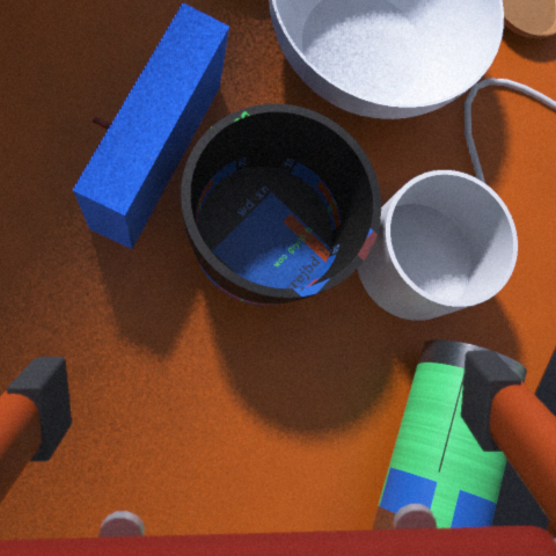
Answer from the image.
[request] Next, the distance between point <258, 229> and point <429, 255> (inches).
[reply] 4.7
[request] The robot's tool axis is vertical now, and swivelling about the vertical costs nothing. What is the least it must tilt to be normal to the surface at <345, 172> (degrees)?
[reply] 84
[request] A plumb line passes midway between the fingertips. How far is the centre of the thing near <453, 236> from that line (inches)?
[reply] 6.9
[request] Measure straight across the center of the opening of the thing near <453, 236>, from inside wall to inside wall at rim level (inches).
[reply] 3.1
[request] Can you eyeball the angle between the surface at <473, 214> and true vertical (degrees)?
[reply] 1
